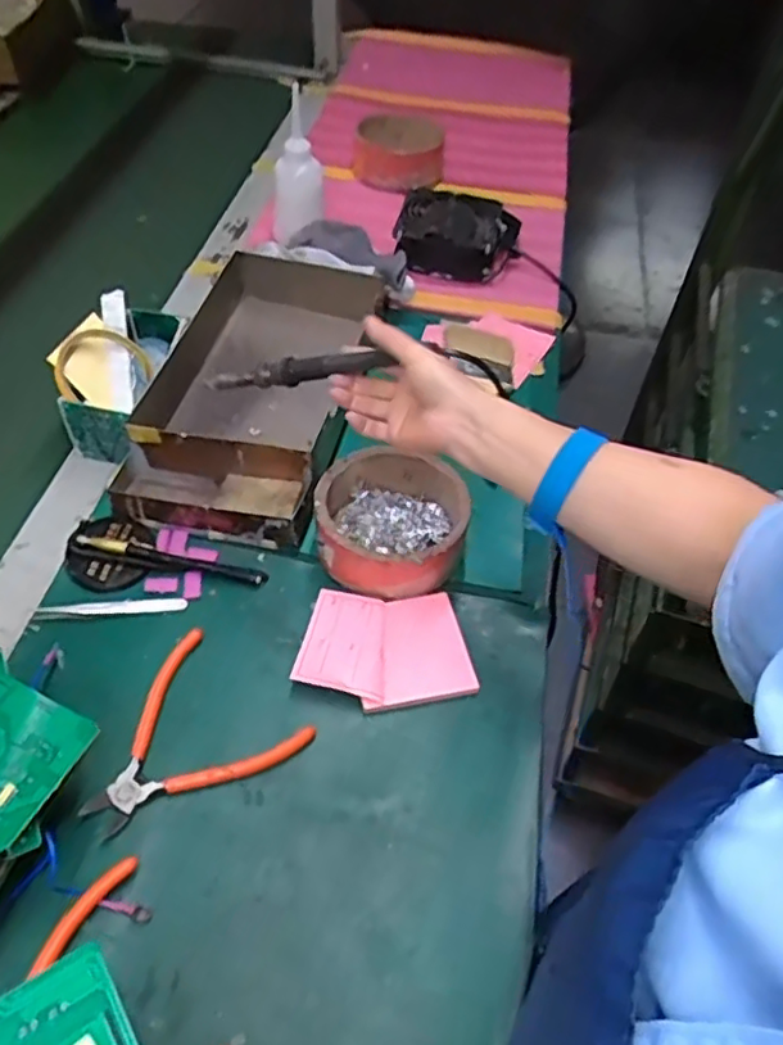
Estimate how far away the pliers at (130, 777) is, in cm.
51.4
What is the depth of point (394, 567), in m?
0.595
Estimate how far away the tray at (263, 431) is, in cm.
71.0
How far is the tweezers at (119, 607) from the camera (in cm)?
58.4
